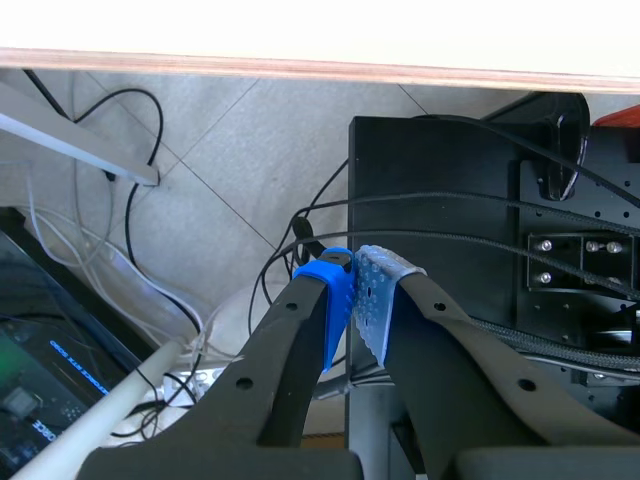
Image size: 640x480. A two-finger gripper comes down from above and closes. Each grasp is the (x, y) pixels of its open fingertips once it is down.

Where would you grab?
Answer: [[461, 267], [471, 211]]

